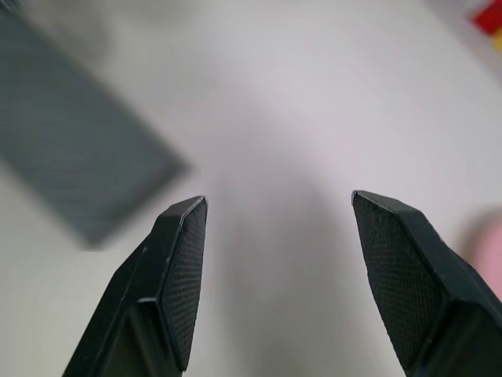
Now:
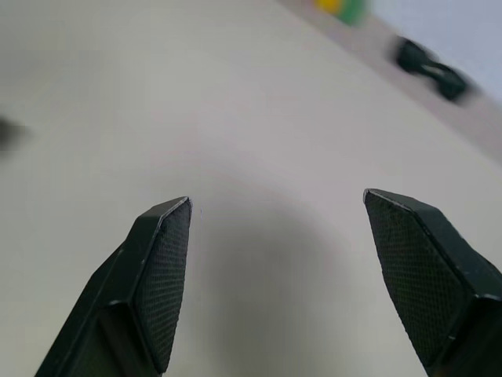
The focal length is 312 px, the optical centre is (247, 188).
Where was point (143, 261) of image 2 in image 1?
on the gripper
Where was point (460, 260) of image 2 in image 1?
on the gripper
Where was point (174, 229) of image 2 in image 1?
on the gripper
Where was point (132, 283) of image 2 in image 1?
on the gripper
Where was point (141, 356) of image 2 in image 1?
on the gripper
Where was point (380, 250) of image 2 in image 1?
on the gripper
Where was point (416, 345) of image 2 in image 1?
on the gripper
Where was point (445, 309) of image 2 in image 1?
on the gripper
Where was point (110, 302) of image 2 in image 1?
on the gripper
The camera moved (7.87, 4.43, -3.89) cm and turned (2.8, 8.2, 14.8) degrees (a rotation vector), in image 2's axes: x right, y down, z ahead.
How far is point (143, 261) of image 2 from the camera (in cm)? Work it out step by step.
Same point in image 1: it moves with the camera, so can't triangulate
Depth by eye ≈ 6.3 cm
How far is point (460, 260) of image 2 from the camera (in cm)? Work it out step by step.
Same point in image 1: it moves with the camera, so can't triangulate
Depth by eye ≈ 6.1 cm
